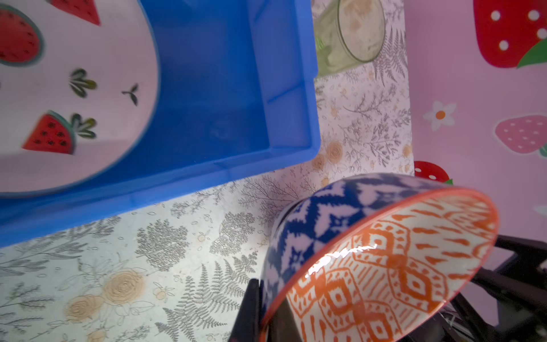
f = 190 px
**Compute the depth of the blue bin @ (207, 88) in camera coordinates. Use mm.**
241mm

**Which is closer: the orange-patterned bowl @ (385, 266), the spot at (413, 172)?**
The orange-patterned bowl @ (385, 266)

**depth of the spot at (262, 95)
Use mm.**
272mm

